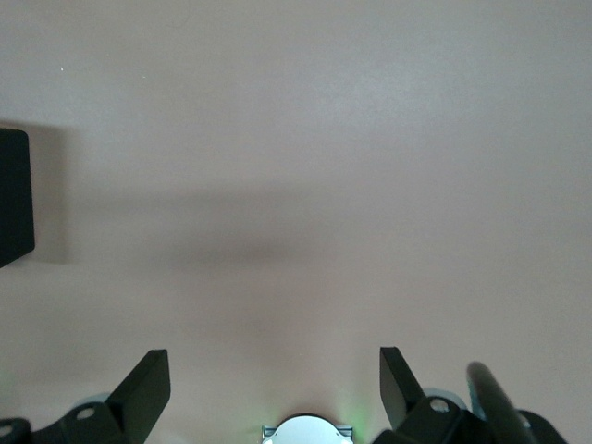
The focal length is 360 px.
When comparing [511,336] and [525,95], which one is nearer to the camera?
[525,95]

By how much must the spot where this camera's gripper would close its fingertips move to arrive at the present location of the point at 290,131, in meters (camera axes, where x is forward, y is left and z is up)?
(0.436, 0.002, 0.213)

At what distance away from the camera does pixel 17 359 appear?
0.741 meters

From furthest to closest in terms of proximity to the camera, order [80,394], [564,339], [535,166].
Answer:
[80,394] > [564,339] > [535,166]

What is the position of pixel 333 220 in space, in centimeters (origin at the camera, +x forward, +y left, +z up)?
(63.3, -6.2, 0.5)

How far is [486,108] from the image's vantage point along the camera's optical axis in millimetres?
574

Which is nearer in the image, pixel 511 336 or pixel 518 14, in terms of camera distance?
pixel 518 14

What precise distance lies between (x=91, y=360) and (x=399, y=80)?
2.618ft

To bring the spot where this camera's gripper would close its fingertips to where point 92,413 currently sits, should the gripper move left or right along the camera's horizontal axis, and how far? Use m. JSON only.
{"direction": "left", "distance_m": 0.049}

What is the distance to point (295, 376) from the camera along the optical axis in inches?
28.15

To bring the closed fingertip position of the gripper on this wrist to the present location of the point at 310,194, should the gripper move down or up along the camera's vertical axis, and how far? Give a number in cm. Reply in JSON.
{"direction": "up", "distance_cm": 11.0}

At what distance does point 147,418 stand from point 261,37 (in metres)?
0.572

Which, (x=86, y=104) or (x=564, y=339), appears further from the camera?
(x=564, y=339)

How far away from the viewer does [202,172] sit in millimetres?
625

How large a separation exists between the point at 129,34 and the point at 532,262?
789 mm

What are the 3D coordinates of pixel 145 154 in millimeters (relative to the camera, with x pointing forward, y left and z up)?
(623, 267, 120)

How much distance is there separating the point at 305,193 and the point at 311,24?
0.269m

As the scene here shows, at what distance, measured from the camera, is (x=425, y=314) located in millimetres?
666

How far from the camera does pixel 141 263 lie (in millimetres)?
674

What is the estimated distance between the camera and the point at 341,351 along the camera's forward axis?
69.5 cm

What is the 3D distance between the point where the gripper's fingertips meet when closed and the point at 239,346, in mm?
581

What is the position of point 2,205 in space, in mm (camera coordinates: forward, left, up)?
(576, 481, 29)

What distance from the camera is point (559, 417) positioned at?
70.3cm

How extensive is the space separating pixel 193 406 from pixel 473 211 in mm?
673

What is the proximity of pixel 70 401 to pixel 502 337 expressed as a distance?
89.5cm

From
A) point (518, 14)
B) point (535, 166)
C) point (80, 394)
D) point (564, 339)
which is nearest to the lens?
point (518, 14)

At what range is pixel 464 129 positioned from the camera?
1.914ft
